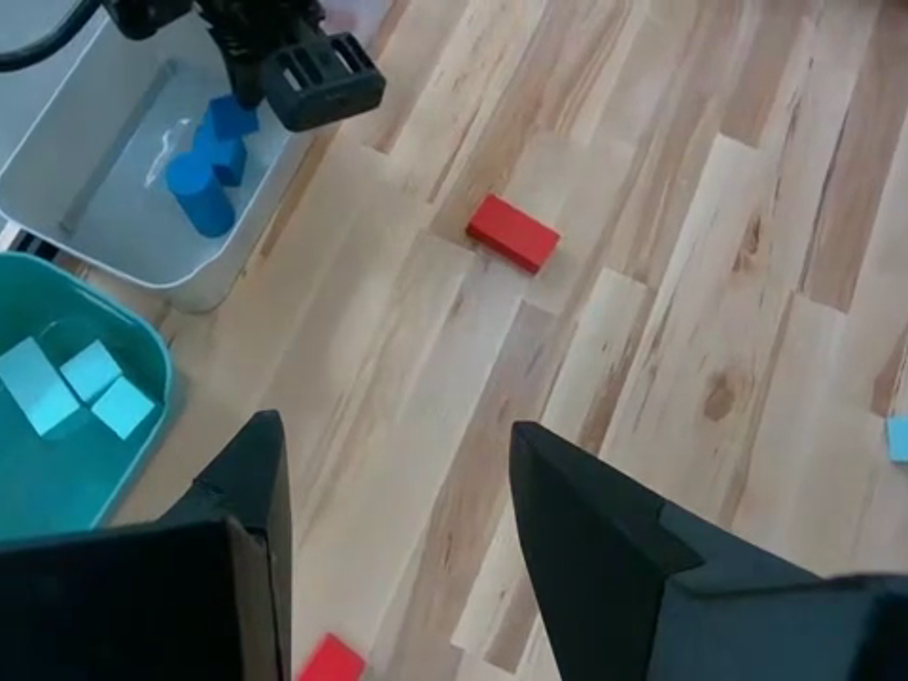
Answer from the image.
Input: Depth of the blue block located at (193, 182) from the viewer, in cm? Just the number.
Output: 38.2
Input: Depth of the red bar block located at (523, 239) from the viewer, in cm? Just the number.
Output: 42.9
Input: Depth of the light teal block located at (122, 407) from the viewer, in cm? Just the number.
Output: 37.8
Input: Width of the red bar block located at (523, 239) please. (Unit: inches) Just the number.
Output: 1.3
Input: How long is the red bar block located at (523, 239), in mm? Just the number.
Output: 61
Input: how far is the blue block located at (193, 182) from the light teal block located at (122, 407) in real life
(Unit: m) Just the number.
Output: 0.147
